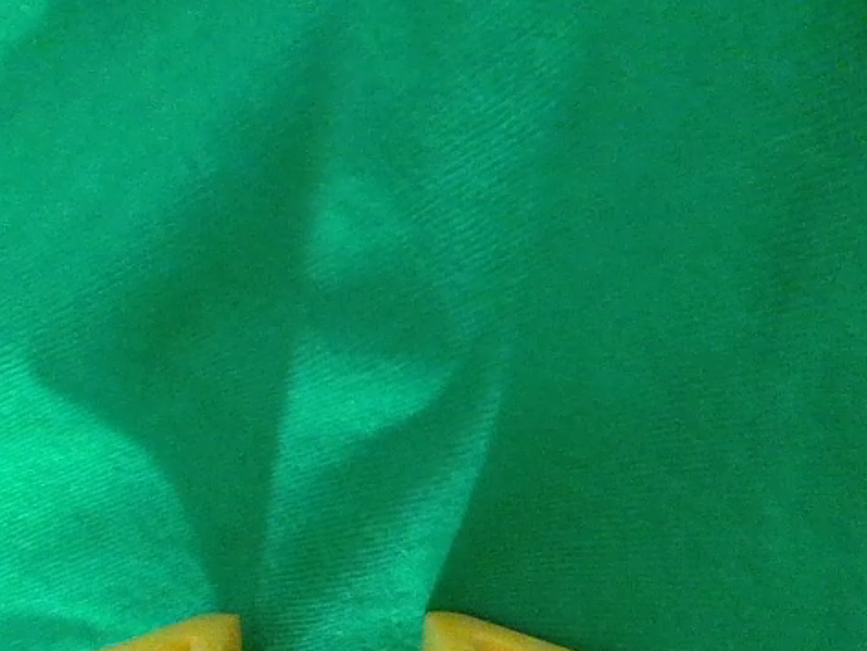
1. Compute the depth of the green cloth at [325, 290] in camera coordinates. (in meters) Number only.
0.080
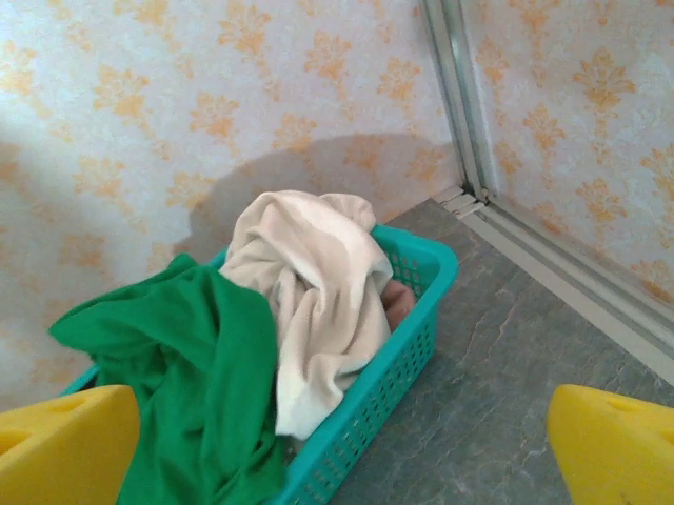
2. Compute the depth of the teal basket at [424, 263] in camera coordinates. (in meters) Number only.
0.343
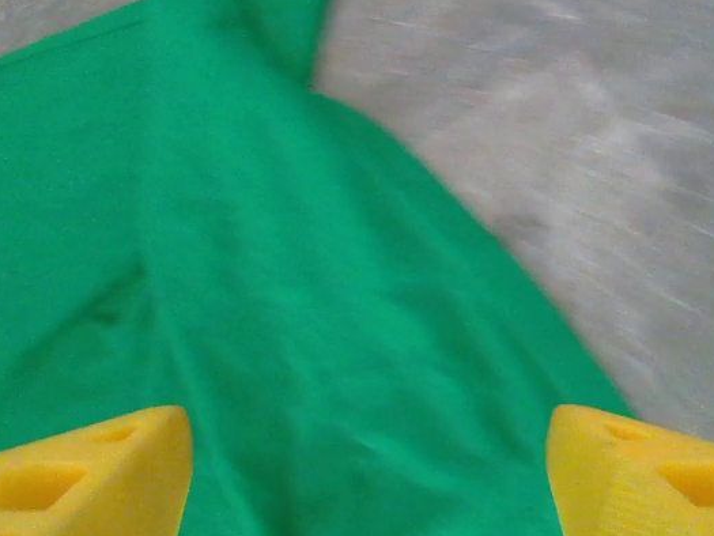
3. Compute the depth of the green cloth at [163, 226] in camera coordinates. (in meters) Number only.
0.271
